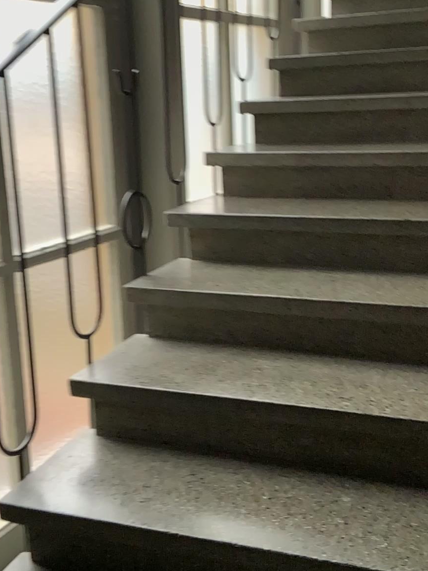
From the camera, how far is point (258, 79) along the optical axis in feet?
11.0

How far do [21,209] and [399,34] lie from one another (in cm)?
176

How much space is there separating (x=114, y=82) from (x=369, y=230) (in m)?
1.08

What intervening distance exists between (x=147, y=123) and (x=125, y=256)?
0.51 meters

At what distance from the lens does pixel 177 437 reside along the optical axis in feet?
6.33

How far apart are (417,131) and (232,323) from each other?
113 cm

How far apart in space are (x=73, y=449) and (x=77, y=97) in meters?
1.15

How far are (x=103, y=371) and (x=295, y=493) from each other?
2.03ft

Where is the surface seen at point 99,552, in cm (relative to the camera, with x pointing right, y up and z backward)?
(-24, -56, -169)

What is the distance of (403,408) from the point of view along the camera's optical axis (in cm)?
173

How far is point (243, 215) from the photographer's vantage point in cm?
242

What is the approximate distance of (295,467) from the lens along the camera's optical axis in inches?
71.6

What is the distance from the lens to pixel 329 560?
1.48m

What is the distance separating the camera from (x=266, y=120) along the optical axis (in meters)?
3.10

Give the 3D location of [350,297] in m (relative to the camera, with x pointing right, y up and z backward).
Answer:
(0.36, -0.03, -2.05)

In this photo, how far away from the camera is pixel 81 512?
1.67m

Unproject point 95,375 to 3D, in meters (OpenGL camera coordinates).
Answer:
(-0.30, -0.23, -2.04)

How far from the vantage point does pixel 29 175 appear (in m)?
2.32
